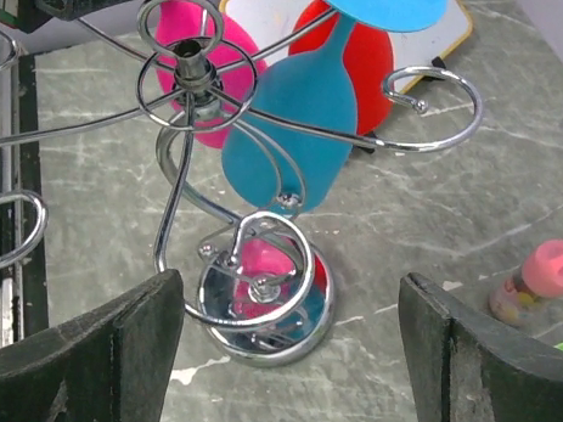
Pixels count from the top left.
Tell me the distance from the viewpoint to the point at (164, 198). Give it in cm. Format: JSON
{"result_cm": 57.5}
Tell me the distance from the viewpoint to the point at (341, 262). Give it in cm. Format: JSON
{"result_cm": 51.9}
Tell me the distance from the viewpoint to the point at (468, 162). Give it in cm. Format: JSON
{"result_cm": 56.9}
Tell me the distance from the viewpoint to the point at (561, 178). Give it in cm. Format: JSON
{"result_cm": 54.8}
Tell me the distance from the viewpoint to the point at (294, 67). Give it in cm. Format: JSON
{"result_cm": 26.3}
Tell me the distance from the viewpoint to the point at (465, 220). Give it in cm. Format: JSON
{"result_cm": 53.1}
